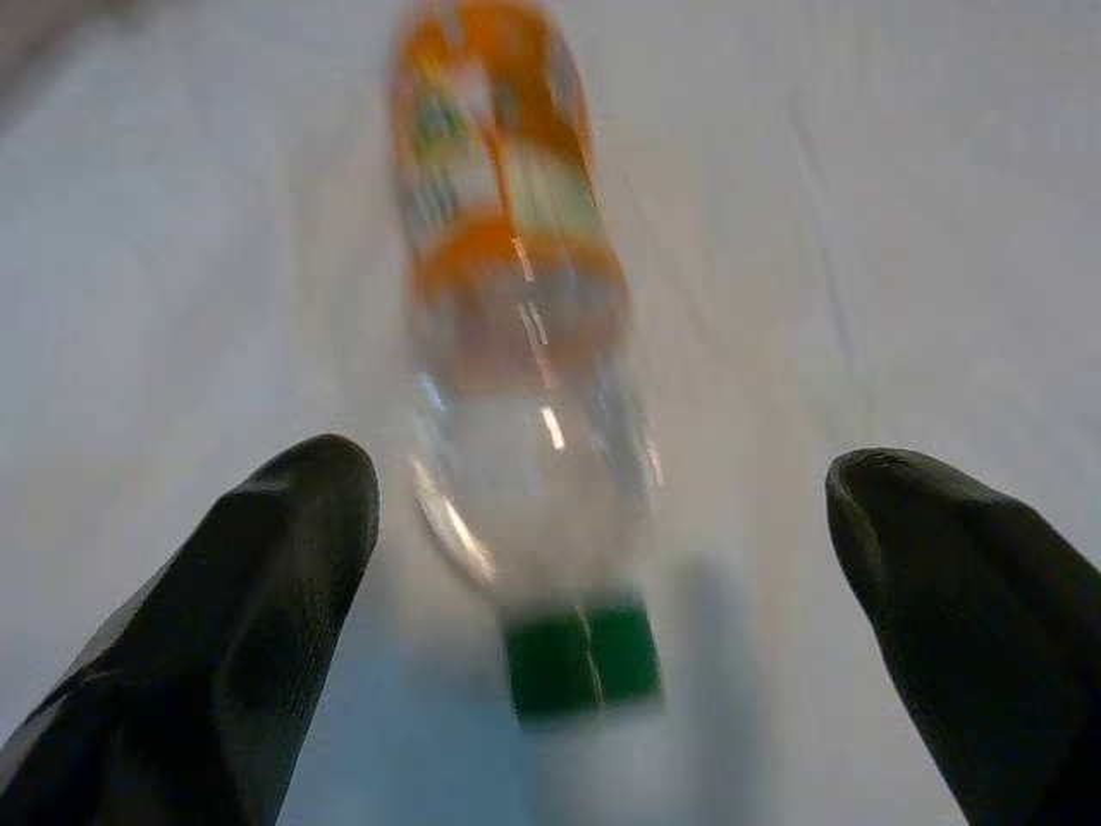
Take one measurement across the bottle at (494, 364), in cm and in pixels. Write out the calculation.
Real size ≈ 5.4 cm
Edges: (421, 369), (627, 357)
Size in the image = sqrt((627 - 421)^2 + (369 - 357)^2) = 206 px
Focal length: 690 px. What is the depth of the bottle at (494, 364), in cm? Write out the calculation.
Distance from the camera = focal length * real size / size in the image = 690 * 5.4 / 206 = 18.1 cm
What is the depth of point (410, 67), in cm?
21.8
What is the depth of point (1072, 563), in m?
0.067
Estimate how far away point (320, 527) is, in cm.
8.1
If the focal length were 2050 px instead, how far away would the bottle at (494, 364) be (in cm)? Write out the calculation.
Distance from the camera = focal length * real size / size in the image = 2050 * 5.4 / 206 = 53.7 cm
